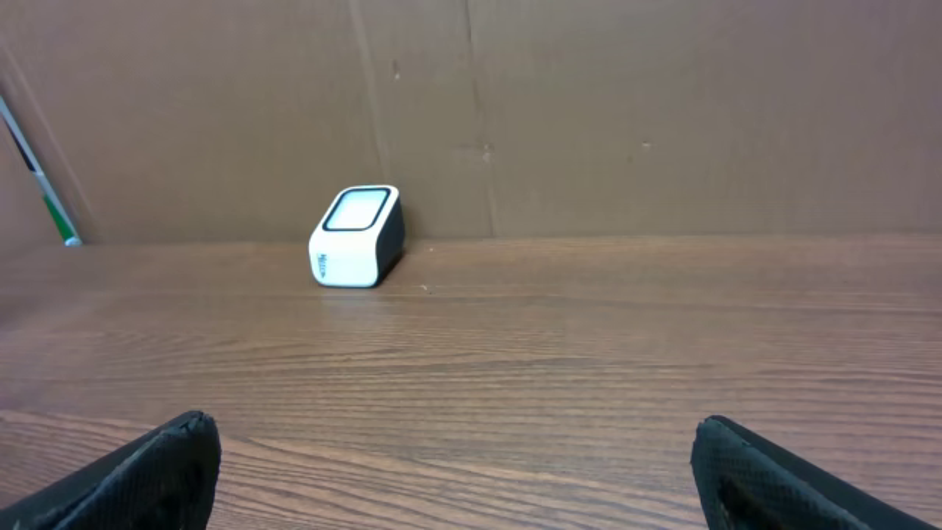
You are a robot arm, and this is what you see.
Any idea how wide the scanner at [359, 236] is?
11.6 cm
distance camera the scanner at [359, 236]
55.3 cm
